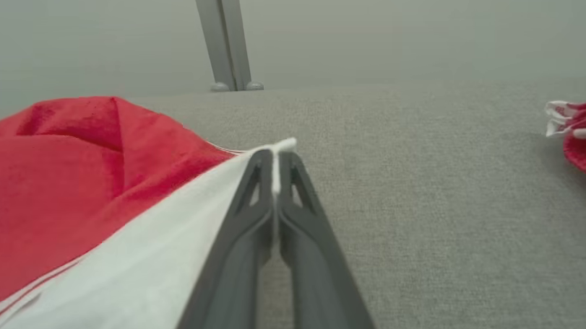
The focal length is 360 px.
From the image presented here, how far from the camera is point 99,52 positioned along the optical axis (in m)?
0.661

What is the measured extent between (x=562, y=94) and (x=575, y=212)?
173 mm

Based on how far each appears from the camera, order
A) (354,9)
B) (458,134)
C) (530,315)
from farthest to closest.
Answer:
1. (354,9)
2. (458,134)
3. (530,315)

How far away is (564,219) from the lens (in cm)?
22.3

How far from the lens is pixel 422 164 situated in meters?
0.268

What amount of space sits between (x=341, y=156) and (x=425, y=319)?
0.417 feet

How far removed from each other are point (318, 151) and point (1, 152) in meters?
0.220

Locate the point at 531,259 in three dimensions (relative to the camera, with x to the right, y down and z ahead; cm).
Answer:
(12.7, 5.0, 20.4)

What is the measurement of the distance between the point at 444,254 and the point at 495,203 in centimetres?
5.6

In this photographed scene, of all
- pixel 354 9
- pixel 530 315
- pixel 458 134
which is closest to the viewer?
pixel 530 315

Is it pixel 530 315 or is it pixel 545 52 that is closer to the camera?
pixel 530 315

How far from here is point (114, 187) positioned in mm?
228

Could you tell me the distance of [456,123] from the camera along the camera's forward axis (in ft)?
1.017

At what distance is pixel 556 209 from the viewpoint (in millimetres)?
230

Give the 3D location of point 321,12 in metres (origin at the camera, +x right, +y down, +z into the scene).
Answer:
(0.049, -0.264, 0.607)

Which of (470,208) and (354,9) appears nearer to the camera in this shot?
(470,208)

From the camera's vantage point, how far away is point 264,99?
37.2cm

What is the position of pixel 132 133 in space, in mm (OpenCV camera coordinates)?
(-107, -20, 231)

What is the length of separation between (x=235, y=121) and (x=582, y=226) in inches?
10.26

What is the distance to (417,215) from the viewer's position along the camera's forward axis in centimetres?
23.1

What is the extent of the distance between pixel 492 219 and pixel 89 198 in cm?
24.8

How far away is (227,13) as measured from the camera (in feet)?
2.007

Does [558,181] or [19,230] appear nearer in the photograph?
[19,230]
